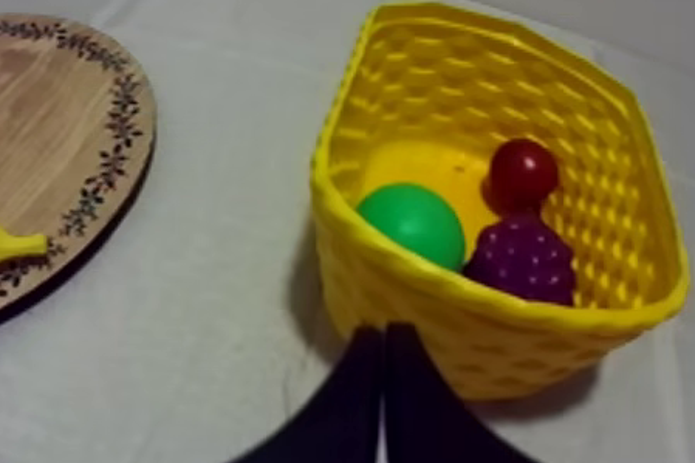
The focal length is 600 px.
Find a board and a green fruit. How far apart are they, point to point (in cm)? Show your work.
Board: at (41, 99), depth ≈ 35.4 cm
Green fruit: at (412, 223), depth ≈ 27.8 cm
Difference across the image ≈ 26.7 cm
Depth difference = 35.4 - 27.8 = 7.6 cm
Straight-line distance = √(difference across the image² + depth difference²) = √(26.7² + 7.6²) = 27.8 cm
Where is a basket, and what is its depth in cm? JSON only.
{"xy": [489, 333], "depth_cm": 23.0}
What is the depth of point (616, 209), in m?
0.336
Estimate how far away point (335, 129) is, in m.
0.250
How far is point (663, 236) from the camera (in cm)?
28.3
